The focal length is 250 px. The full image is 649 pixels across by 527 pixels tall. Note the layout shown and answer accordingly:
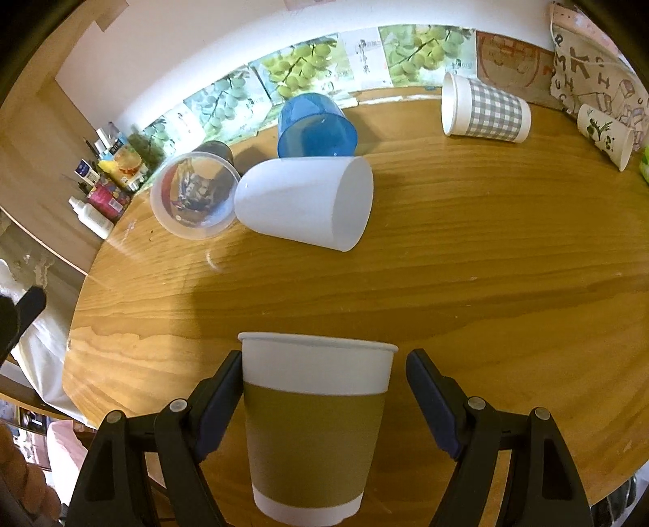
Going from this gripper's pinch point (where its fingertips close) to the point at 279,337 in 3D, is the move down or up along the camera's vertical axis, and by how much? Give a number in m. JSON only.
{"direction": "up", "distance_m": 0.019}

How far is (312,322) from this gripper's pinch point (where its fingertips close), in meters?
0.034

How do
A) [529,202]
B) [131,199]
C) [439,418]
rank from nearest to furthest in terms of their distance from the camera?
[439,418] → [529,202] → [131,199]

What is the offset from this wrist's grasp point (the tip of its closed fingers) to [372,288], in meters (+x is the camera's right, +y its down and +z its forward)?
(0.027, -0.035, 0.028)

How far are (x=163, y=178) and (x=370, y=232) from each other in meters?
0.182

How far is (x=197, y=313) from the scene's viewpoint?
19.2 centimetres

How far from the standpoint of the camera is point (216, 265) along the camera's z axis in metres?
0.209

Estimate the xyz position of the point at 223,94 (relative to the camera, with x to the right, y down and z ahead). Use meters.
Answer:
(-0.186, -0.340, 0.319)

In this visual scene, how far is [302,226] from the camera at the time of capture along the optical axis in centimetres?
14.7

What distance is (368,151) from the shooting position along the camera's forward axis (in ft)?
0.717

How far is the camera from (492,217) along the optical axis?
0.502ft

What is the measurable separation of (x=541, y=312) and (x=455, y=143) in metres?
0.176

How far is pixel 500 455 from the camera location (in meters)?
0.091

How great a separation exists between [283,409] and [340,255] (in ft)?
0.384

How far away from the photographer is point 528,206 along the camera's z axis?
14.6cm

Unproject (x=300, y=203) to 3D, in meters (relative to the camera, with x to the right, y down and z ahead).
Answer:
(-0.016, -0.048, 0.140)

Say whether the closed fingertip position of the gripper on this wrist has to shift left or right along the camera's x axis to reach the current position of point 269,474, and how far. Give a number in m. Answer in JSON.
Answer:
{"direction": "left", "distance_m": 0.025}

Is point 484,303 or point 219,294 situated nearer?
point 484,303

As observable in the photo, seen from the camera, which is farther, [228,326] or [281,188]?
[228,326]

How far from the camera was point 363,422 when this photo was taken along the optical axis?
0.085 m

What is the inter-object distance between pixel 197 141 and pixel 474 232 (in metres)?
0.509

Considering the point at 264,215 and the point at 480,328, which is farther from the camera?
the point at 264,215

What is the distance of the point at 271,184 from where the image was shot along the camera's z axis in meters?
0.151

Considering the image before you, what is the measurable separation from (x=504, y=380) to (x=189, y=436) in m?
0.152

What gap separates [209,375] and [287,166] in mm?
158

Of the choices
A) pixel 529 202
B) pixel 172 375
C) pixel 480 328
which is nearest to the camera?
pixel 480 328

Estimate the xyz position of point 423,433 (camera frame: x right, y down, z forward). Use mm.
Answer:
(51, 79, 112)
